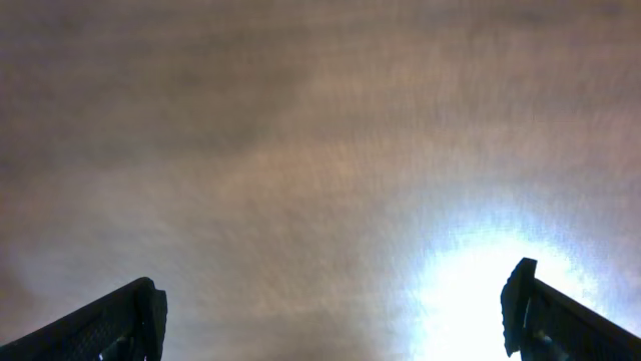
Input: Tell me how far into the scene point (243, 269) sits, measured from the camera. Measure in cm.
Output: Estimated at 23.5 centimetres.
Input: Determine whether point (123, 62) is positioned at a distance of less than 10 centimetres from the camera.
Output: nope
Input: Taking depth into account, what's the distance between point (243, 269) and point (636, 121) in cm?
Output: Close to 29.4 centimetres.
Input: What's the depth to point (636, 121) in cm?
Output: Its depth is about 22.3 centimetres.
Input: I'm checking: point (58, 90) further than 10 centimetres from the camera?
Output: yep
